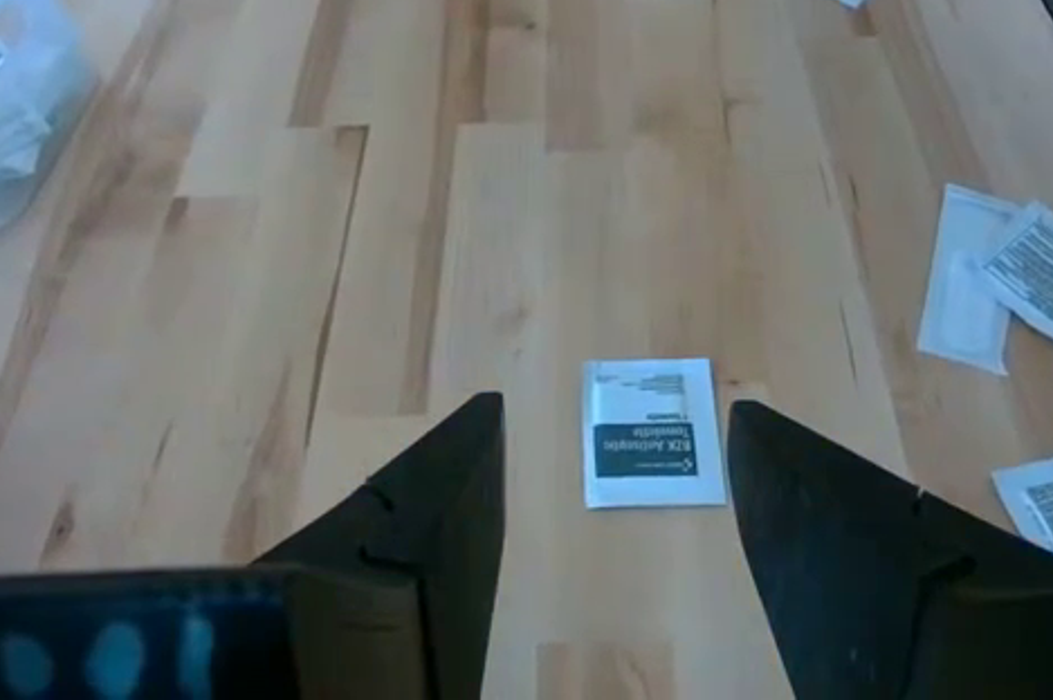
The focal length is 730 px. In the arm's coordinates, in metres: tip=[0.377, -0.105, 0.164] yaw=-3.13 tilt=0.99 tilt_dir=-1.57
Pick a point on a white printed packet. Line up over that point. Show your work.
White printed packet: at (964, 315)
Where the gripper would land: (585, 650)
Offset right in the picture ≈ 0.156 m
Offset up in the picture ≈ 0.121 m
Picture right, in the arm's axes = (cos(yaw), sin(yaw)) = (cos(-3.13), sin(-3.13)) = (-1.000, -0.012)
Picture up, in the arm's axes = (-sin(yaw), cos(yaw)) = (0.012, -1.000)
Move = offset right × picture right + offset up × picture up = 0.156 × (-1.000, -0.012) + 0.121 × (0.012, -1.000) = (-0.155, -0.123) m
Goal = tip + move = (0.377, -0.105) + (-0.155, -0.123) = (0.222, -0.228) m
Distance to move = √((-0.155)² + (-0.123)²) = 0.198 m
Lined up to begin with (within 0.02 m)? 0.198 ≥ 0.02, so no
